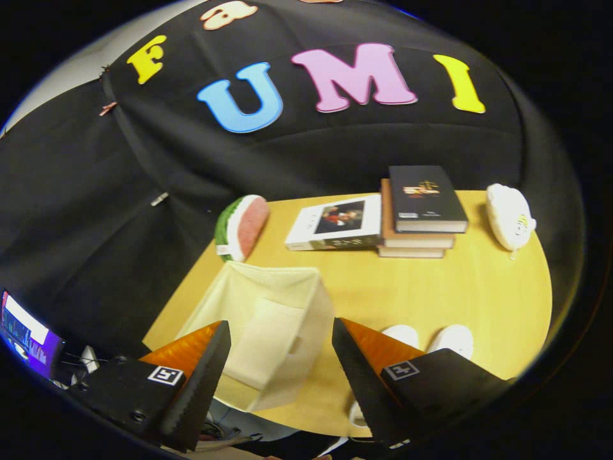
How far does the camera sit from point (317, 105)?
24.54 inches

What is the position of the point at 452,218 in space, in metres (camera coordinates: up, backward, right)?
(0.033, -0.373, 0.317)

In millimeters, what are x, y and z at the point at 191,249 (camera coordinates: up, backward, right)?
(-129, -1103, -679)

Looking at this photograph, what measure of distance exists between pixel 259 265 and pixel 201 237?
0.708 metres

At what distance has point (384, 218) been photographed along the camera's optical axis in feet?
1.617

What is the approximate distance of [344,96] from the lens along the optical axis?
1.898 ft

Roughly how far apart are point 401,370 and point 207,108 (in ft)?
3.330

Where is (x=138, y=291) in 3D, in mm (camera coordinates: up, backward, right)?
(-356, -767, -844)

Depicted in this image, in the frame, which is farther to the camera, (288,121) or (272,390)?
(288,121)

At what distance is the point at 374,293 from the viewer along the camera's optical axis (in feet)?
1.395

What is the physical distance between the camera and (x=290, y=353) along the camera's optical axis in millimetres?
241

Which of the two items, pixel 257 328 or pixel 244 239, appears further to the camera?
pixel 244 239

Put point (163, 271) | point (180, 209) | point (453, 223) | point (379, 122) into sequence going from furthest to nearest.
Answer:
point (180, 209) → point (163, 271) → point (379, 122) → point (453, 223)

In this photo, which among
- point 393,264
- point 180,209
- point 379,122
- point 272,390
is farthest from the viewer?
point 180,209

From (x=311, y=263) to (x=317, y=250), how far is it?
5.1cm

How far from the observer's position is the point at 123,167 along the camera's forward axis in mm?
789

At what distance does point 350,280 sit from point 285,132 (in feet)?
2.117

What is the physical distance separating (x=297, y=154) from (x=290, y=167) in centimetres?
7.4

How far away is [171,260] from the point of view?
985 millimetres

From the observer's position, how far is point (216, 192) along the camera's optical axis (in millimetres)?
986

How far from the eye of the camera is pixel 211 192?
0.986 metres

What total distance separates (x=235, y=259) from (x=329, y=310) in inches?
14.66
